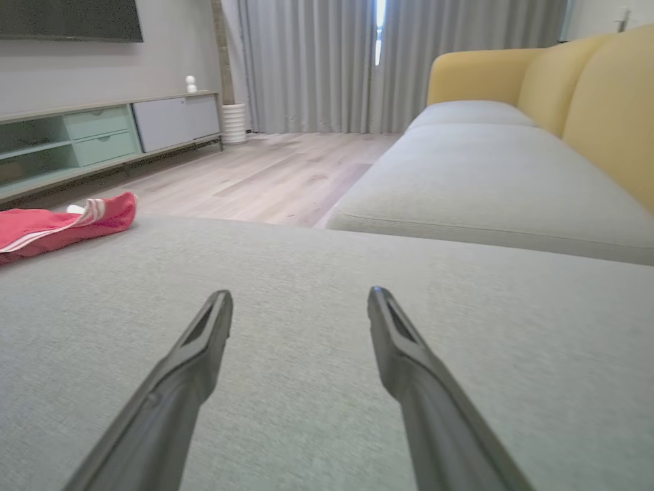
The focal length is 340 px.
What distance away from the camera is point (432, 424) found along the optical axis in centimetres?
6.5

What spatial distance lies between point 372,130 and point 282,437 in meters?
3.766

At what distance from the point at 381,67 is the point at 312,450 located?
12.361 feet

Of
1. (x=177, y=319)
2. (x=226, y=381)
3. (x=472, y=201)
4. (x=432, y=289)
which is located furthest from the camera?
(x=472, y=201)

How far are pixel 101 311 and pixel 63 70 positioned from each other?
8.360ft

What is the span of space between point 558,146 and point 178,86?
2.944 meters

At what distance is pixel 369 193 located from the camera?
2.252ft

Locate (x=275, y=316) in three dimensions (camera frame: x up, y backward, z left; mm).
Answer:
(-59, -273, 43)

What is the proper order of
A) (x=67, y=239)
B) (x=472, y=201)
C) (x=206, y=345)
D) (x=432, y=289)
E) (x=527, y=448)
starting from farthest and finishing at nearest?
(x=472, y=201)
(x=67, y=239)
(x=432, y=289)
(x=527, y=448)
(x=206, y=345)

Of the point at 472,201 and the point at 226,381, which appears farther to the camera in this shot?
the point at 472,201

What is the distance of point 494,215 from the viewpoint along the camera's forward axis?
22.70 inches

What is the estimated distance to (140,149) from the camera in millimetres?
2237

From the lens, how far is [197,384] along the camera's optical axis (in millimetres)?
73

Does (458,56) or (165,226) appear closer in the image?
(165,226)

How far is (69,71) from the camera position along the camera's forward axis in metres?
2.058

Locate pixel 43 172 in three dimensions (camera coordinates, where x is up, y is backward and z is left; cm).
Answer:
(42.6, -178.6, 161.9)

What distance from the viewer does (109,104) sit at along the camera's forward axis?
1.973m

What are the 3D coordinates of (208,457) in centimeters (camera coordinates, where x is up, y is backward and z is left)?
(-11.8, -17.2, 6.6)

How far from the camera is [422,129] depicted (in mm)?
1347

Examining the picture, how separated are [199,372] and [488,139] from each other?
1176 millimetres

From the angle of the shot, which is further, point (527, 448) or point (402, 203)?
point (402, 203)

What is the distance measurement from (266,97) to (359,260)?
3958 mm

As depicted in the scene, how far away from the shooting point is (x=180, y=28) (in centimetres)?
287.6
